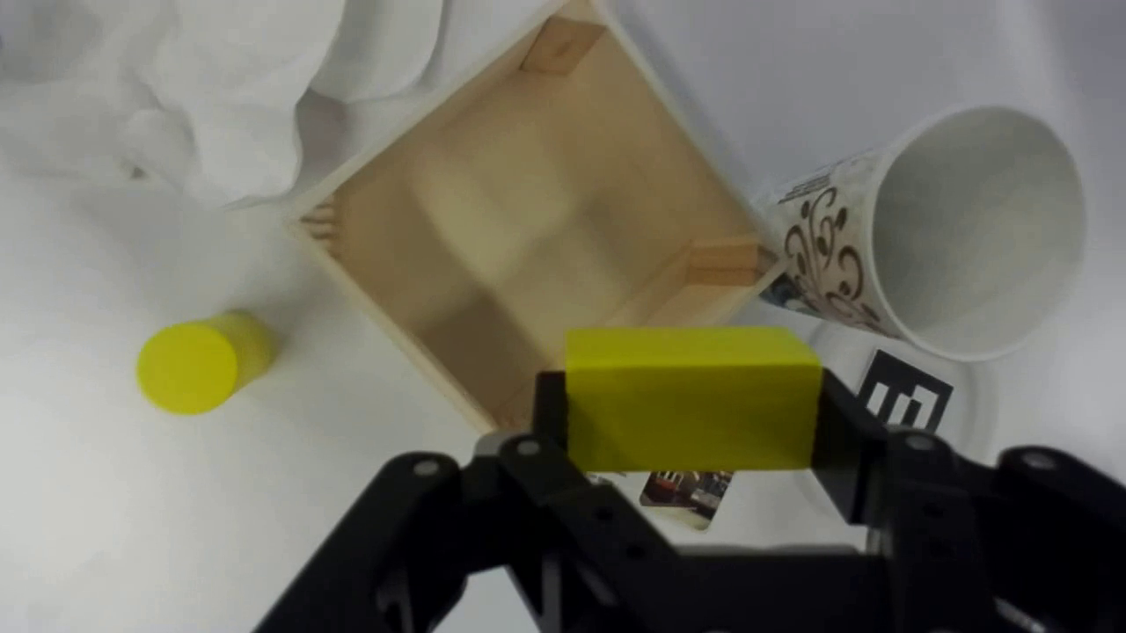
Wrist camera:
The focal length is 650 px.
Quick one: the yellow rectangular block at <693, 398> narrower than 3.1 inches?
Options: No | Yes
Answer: Yes
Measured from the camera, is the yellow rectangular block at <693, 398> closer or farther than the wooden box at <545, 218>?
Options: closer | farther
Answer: closer
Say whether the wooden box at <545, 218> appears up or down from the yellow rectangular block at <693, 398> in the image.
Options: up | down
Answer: up
